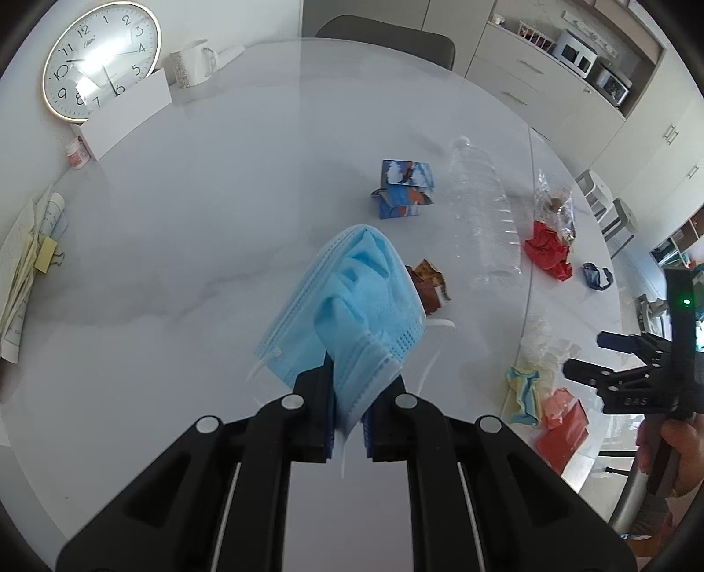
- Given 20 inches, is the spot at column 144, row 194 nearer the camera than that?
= Yes.
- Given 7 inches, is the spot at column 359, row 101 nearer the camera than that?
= No.
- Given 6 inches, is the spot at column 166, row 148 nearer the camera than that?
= No.
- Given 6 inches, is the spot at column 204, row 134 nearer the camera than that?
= No.
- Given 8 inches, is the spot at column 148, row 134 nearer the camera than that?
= No.
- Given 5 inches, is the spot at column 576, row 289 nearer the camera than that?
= No.
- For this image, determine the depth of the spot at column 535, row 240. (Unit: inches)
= 10.9
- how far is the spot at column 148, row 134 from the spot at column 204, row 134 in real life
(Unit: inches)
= 5.0
